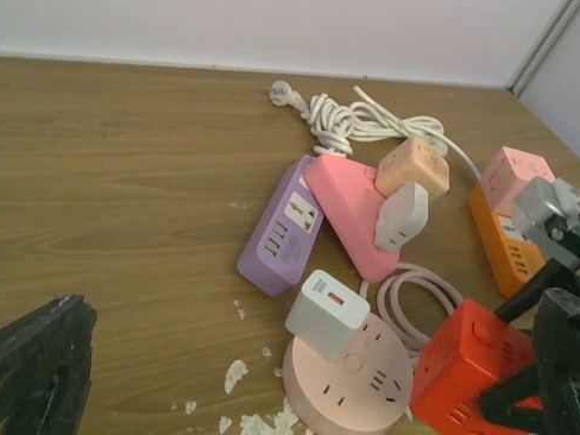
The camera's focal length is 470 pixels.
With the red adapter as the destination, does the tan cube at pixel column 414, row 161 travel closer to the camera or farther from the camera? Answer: Closer
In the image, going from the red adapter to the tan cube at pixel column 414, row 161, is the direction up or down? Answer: Up
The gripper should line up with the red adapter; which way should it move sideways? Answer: Right
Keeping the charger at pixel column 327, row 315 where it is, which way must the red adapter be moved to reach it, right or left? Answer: Left
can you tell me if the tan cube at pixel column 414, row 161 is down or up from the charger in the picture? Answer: Up
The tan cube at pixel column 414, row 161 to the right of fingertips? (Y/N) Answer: Y
